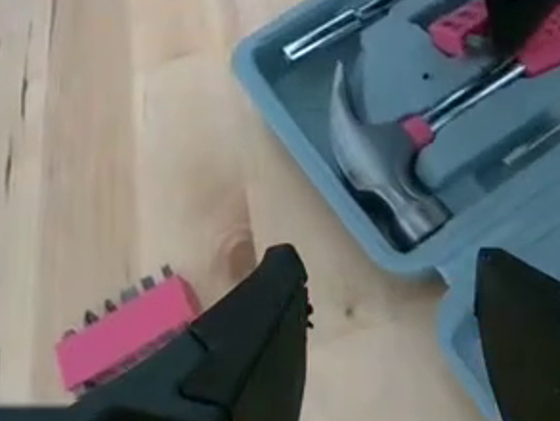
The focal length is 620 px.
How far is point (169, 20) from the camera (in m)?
0.298
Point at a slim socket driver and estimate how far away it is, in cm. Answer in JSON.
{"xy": [352, 20], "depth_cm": 24.7}
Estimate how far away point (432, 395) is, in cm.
19.0
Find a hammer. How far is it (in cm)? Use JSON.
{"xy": [388, 163], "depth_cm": 21.1}
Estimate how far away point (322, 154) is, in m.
0.223
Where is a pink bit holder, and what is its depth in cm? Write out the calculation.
Location: (123, 326)
Opposite edges: (59, 371), (192, 288)
Apparent size = sqrt((192 - 59)^2 + (371 - 288)^2) = 157 px
True size ≈ 5.1 cm
Depth = focal length * true size / apparent size = 620 * 5.1 / 157 = 20.1 cm
